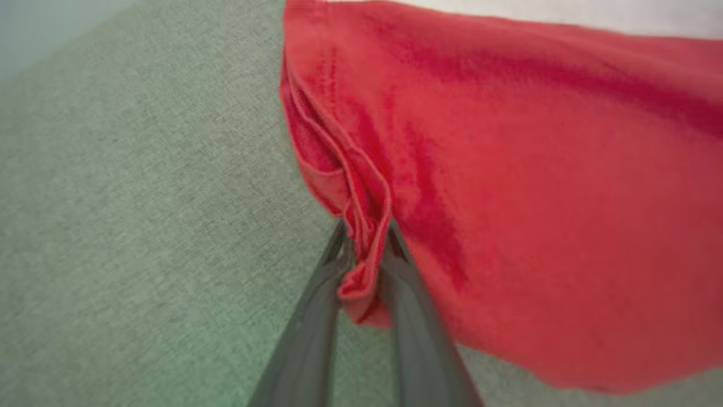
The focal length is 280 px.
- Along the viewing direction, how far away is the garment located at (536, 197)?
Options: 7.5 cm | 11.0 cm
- 11.0 cm
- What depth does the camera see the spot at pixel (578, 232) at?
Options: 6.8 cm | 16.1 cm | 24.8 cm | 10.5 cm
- 10.5 cm
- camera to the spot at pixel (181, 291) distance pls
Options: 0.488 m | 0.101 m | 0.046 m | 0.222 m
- 0.101 m
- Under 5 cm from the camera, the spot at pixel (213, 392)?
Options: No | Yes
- No
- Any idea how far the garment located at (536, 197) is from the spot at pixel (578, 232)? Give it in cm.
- 2.0 cm.
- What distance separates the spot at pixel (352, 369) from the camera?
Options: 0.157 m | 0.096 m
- 0.096 m
